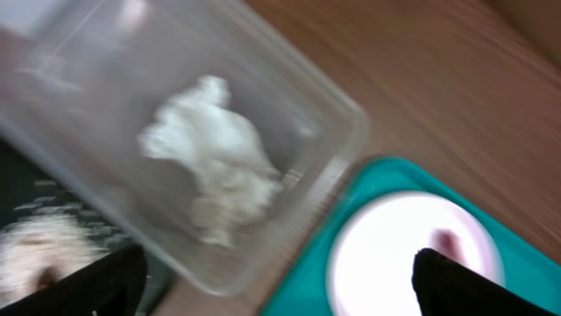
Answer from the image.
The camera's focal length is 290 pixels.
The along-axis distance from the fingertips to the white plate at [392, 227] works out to 18 cm.
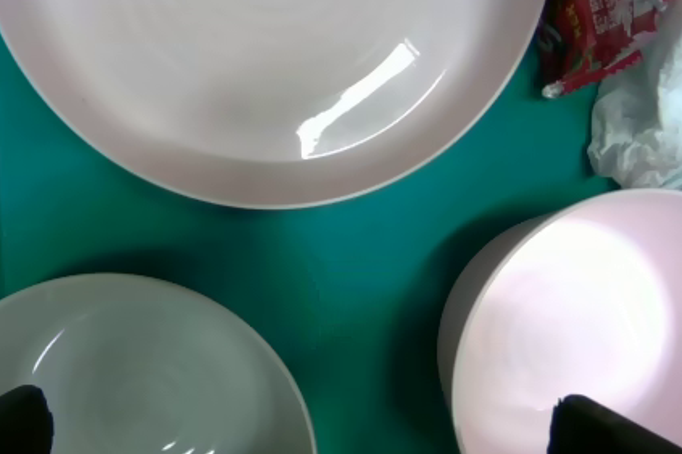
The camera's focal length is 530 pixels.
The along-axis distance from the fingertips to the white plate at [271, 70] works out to 12 cm.
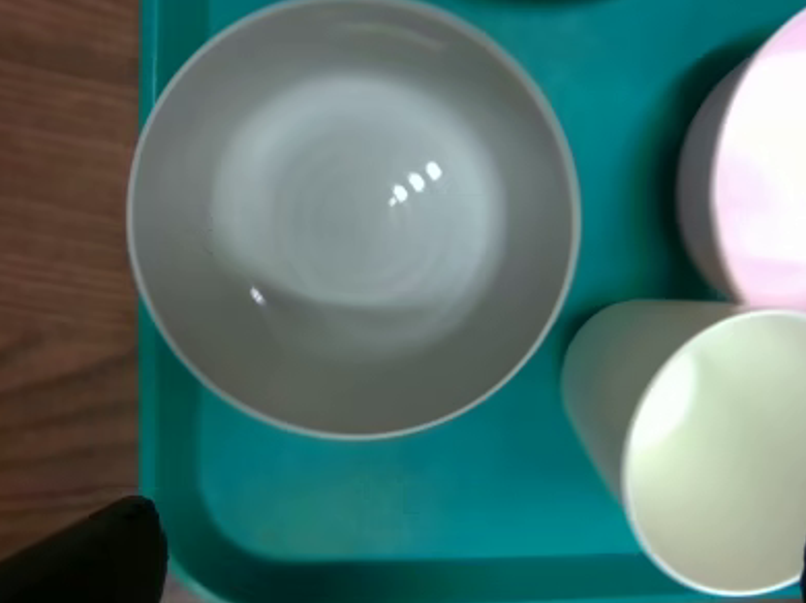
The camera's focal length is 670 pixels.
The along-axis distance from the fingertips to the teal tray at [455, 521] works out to 12 cm.
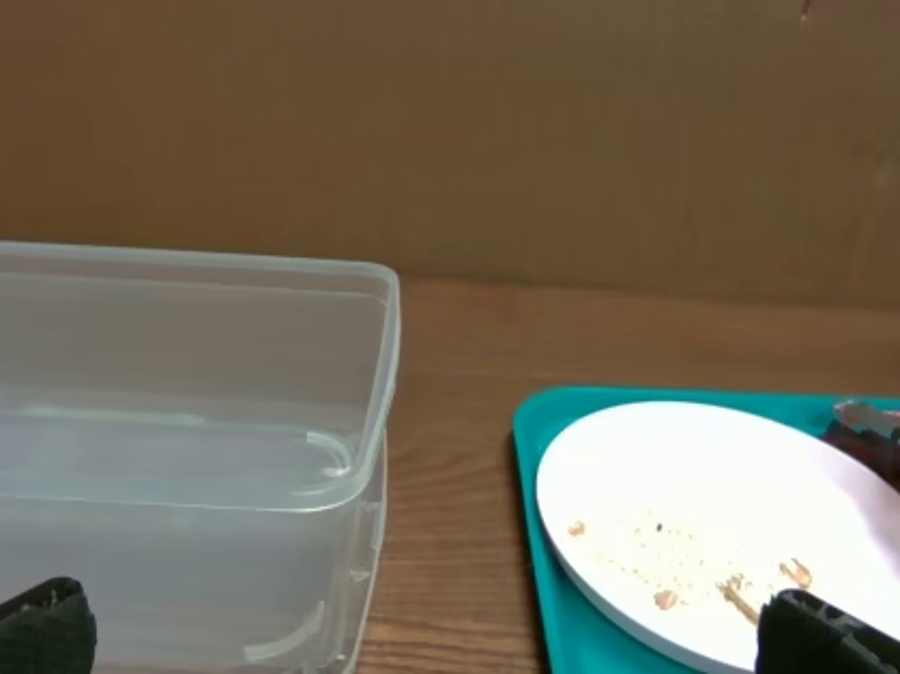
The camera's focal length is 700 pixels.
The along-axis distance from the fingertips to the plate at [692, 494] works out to 23 cm.
